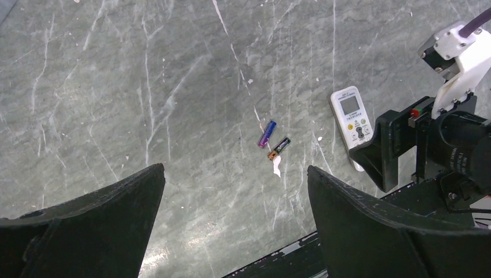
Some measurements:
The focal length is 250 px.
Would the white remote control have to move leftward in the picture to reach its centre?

yes

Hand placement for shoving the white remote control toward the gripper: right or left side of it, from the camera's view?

right

